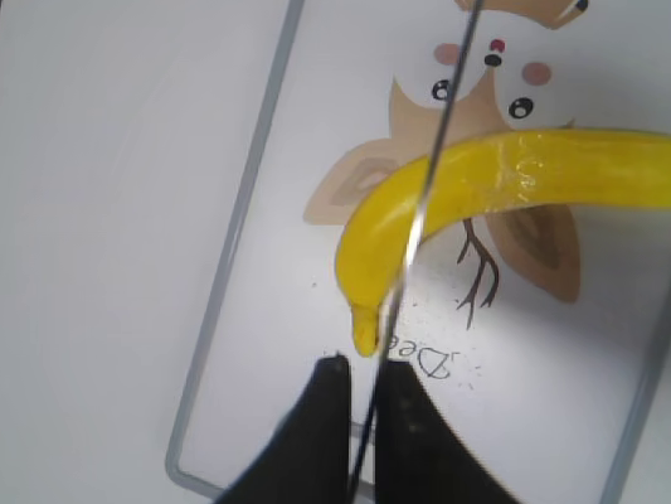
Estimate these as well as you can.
range to the point at [545, 381] ... 29.6 cm.
distance from camera to the point at [438, 502] ... 7.3 cm.
d(the point at [174, 478], the point at [545, 381]) ... 20.7 cm.
the point at [193, 82] z distance from camera ... 34.2 cm.
distance camera to the point at [174, 478] ... 34.8 cm.
the point at [656, 360] distance from viewpoint ... 28.6 cm.
